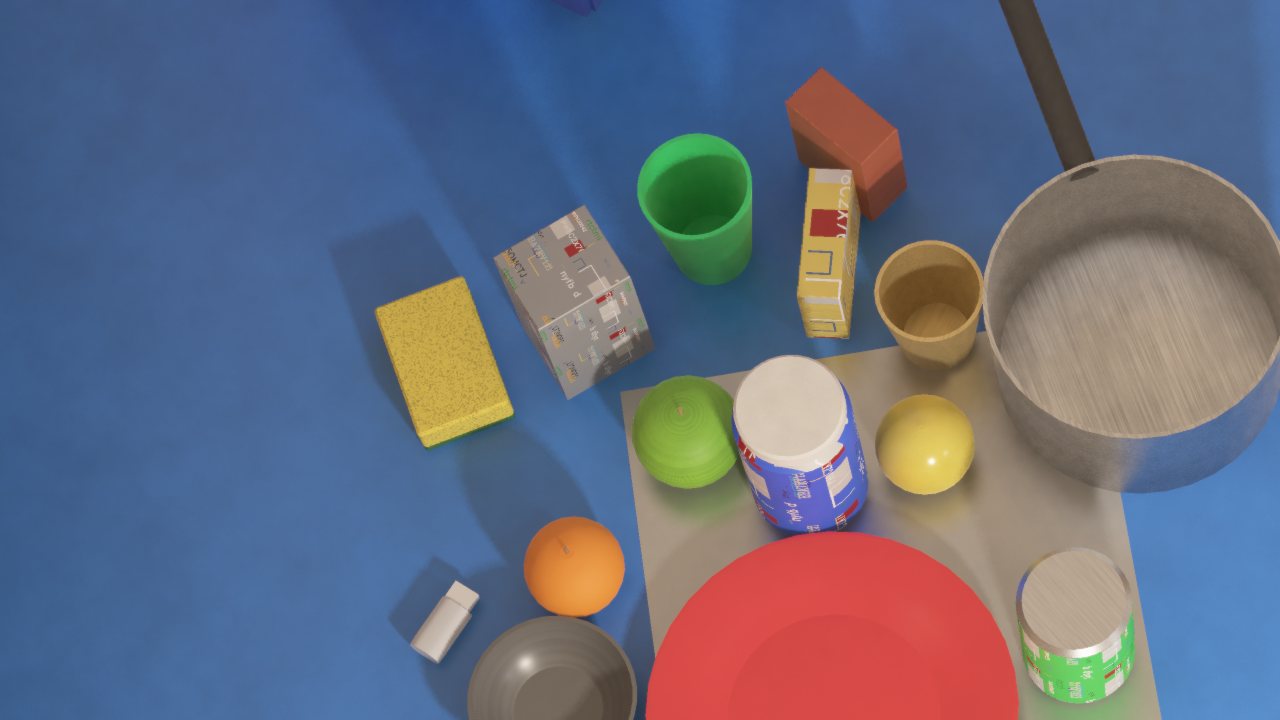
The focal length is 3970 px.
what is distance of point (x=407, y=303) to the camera 275 cm.
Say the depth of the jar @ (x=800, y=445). 254 cm.
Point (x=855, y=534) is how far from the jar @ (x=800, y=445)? 13 cm.
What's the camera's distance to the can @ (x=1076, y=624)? 252 cm.
